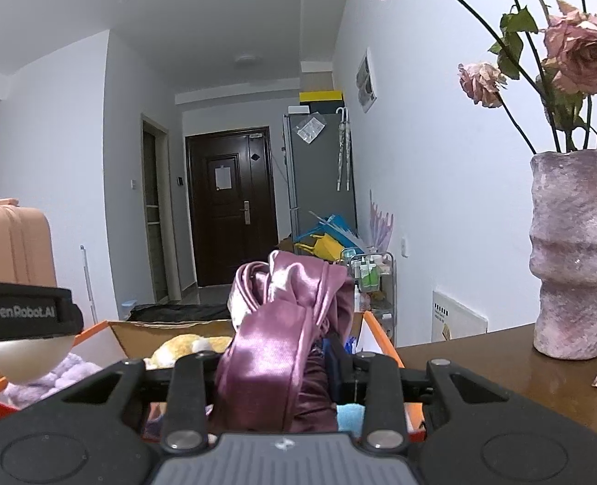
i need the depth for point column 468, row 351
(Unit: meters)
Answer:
0.382
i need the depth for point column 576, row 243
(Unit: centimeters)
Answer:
27.8
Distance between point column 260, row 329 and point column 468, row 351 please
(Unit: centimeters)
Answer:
38.4
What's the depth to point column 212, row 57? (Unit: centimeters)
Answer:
332.3
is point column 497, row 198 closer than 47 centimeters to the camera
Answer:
Nope
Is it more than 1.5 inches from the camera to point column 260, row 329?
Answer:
Yep
